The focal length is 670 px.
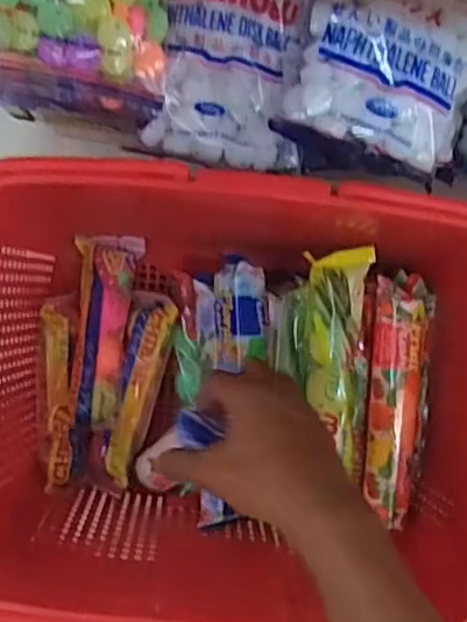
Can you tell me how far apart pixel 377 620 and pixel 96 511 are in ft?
1.054

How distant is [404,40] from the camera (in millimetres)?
421

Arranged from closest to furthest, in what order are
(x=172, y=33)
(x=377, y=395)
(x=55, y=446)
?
(x=172, y=33) < (x=377, y=395) < (x=55, y=446)

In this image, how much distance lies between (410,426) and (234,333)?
0.524 feet

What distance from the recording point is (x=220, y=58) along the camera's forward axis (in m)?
0.440

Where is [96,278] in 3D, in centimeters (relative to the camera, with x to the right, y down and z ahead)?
(-11.8, -2.7, 57.6)

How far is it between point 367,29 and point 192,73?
0.377 feet

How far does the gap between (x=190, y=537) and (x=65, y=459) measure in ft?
0.434

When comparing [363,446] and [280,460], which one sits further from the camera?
[363,446]

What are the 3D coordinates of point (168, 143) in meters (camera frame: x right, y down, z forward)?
(-0.046, -0.116, 0.472)

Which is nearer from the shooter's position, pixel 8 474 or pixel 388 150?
pixel 388 150

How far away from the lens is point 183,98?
451 mm

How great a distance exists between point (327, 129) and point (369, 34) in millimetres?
61

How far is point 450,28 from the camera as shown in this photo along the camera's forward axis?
43.4 cm

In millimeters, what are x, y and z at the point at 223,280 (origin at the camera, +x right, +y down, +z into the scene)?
(-9, -26, 559)

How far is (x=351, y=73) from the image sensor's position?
1.409 feet

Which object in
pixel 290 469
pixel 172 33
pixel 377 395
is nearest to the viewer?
pixel 290 469

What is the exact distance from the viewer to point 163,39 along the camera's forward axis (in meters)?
0.434

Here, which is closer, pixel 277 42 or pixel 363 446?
pixel 277 42

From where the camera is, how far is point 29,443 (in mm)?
591

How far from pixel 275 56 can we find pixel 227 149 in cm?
6.8

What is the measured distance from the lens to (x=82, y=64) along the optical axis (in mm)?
427

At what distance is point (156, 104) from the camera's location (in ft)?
1.472
